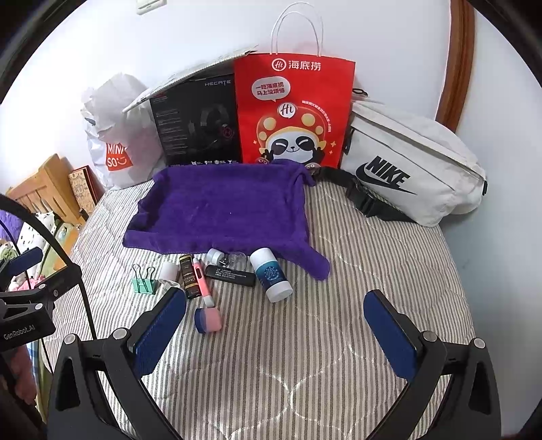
Give your best guess for how wide the white-and-blue bottle at column 272, row 274 is. Report lengths in m. Leave out the unit. -> 0.034
Quick check: how far is the dark brown tube at column 189, row 275 from the white Nike waist bag at column 413, row 166 in m? Leave out the unit. -> 0.442
Compute the depth of the black flat bar at column 234, row 274 in camera coordinates. Report lengths in m. Leave out the unit. -> 0.304
I need to know which of the purple cloth-covered tray at column 224, row 206 and the white-and-blue bottle at column 272, row 274 is farther from the camera. -> purple cloth-covered tray
Which has the larger depth value, the green binder clip at column 145, row 282 or the red paper bag at column 292, row 108? -> red paper bag
